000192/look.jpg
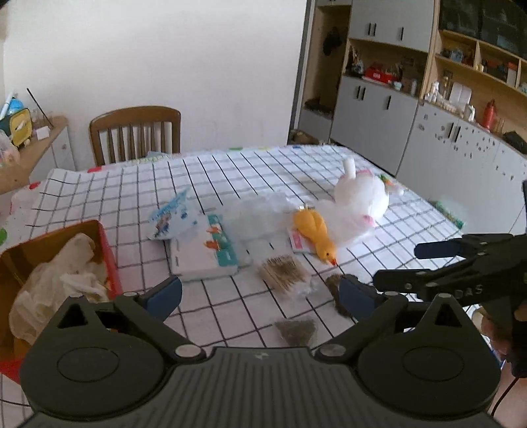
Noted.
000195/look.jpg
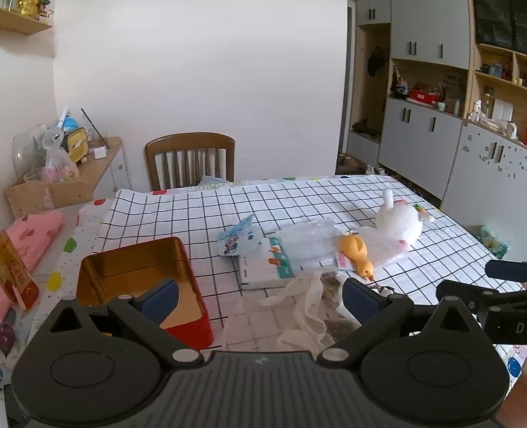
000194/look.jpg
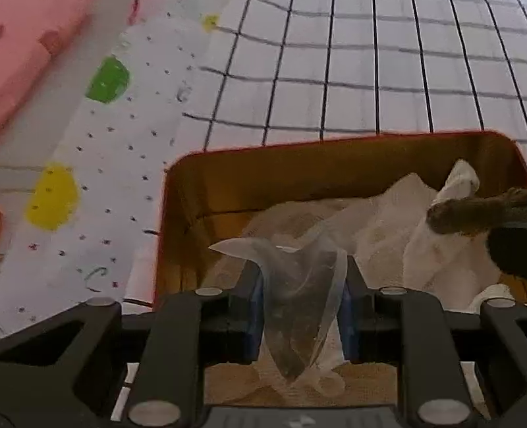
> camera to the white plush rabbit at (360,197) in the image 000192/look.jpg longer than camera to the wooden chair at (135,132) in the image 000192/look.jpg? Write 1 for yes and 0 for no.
0
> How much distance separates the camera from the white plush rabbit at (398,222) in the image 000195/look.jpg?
It's roughly 0.462 m from the lens.
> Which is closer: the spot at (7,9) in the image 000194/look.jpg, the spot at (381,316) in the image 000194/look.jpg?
the spot at (381,316) in the image 000194/look.jpg
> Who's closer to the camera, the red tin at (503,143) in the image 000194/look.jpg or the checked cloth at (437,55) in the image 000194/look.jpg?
The red tin is closer.
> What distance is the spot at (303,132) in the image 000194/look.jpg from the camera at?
About 0.330 m.
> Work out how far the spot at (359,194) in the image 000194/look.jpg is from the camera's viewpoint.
About 0.267 m.
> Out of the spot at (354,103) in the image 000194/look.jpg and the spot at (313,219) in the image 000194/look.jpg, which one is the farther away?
The farther one is the spot at (354,103) in the image 000194/look.jpg.
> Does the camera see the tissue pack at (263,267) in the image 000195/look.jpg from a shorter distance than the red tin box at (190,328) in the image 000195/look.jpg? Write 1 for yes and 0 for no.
0
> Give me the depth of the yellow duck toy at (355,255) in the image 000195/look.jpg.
It's roughly 0.436 m from the lens.
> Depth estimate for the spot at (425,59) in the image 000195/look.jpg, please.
It's roughly 1.693 m from the lens.
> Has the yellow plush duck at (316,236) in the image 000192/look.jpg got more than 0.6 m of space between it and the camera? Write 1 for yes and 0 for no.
0
